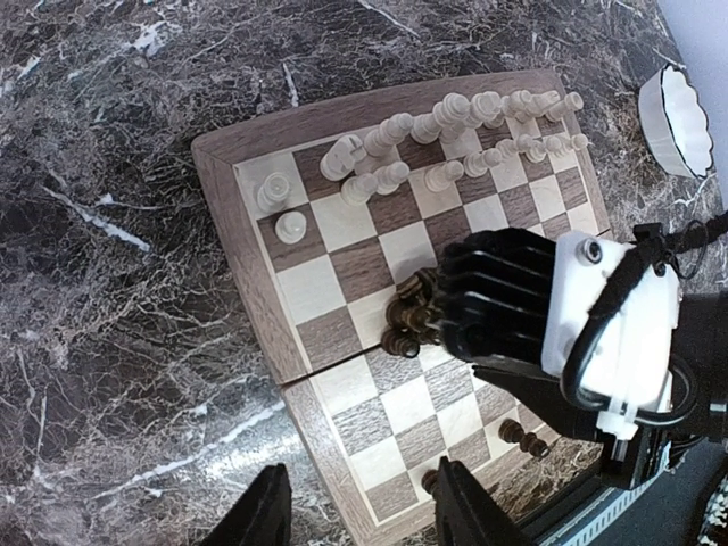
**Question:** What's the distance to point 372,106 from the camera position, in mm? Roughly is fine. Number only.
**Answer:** 220

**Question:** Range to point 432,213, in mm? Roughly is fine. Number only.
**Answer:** 231

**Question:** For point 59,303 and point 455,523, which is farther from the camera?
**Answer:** point 59,303

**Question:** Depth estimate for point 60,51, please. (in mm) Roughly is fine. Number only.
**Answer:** 182

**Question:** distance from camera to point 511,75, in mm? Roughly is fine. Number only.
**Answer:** 252

